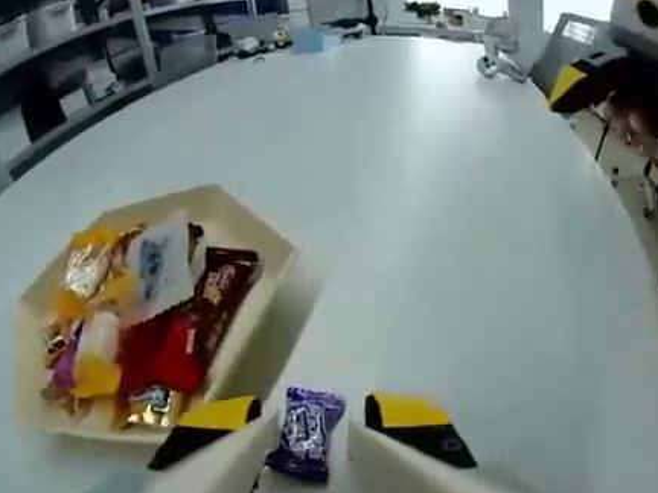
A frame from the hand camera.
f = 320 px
Q1. The surface at (87, 244) and the surface at (189, 405): distance?
A1. around 158 millimetres

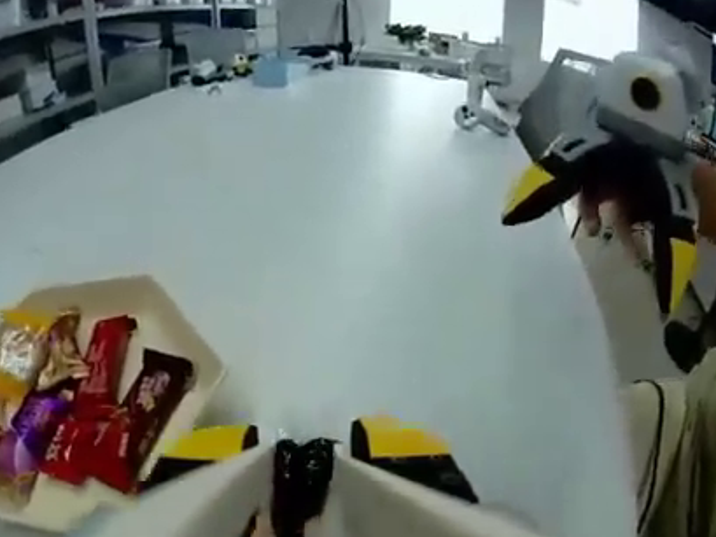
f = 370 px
Q2. The surface at (90, 237) and the surface at (14, 355): distance?
A2. around 209 millimetres

